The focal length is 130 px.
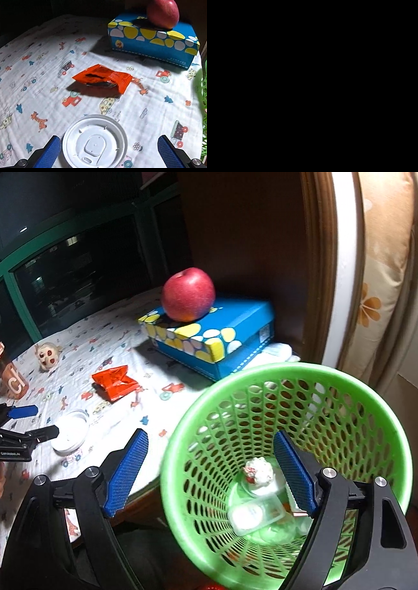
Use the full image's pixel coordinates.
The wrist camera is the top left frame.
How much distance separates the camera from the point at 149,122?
193 mm

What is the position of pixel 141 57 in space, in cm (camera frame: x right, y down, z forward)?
(9.9, -7.0, 31.4)

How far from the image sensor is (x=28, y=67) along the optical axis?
1.093ft

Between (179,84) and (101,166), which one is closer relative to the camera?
(101,166)

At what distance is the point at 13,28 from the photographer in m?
0.458

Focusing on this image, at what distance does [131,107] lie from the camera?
0.712 feet

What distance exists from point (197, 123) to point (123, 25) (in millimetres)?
259

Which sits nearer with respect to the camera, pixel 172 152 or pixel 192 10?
pixel 172 152

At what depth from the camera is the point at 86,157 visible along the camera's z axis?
6.42 inches

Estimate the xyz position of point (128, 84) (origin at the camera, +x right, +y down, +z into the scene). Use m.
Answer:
(0.051, 0.000, 0.252)

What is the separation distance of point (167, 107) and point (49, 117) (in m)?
0.222

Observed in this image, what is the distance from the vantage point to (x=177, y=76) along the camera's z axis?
10.18 inches

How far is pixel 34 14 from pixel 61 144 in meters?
0.673

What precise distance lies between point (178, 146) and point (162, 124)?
48mm

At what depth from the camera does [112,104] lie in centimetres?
22.6

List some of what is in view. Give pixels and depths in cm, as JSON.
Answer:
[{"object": "counter", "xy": [7, 77], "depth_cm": 31.9}]

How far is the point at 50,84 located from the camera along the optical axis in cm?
27.4

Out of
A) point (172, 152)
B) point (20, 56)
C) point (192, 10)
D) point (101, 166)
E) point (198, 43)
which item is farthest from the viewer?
point (20, 56)
